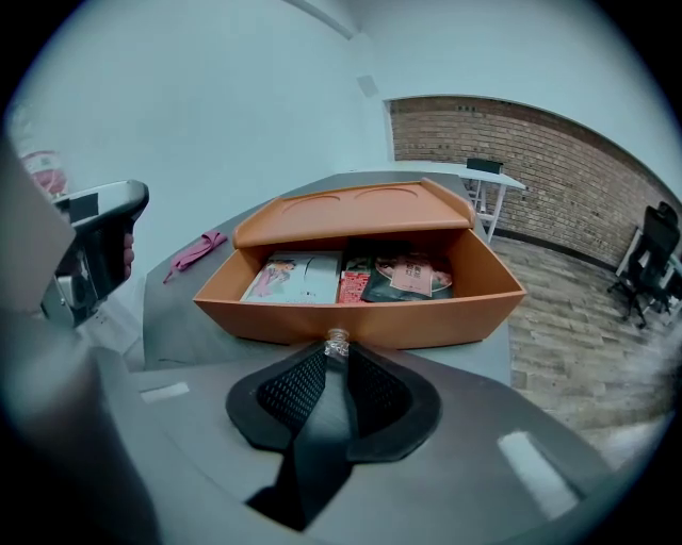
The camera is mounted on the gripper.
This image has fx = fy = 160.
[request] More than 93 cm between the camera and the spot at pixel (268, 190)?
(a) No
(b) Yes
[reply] (a) No
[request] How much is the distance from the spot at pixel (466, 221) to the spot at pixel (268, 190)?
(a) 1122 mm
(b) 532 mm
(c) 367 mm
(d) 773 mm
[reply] (d) 773 mm
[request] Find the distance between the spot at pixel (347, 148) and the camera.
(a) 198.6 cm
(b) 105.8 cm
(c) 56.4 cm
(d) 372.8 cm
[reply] (b) 105.8 cm
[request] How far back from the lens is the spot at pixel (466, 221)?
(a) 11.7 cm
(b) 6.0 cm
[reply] (a) 11.7 cm
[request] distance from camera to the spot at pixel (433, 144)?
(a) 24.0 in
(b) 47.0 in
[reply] (b) 47.0 in
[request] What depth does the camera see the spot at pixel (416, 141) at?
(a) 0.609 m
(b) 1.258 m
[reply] (b) 1.258 m
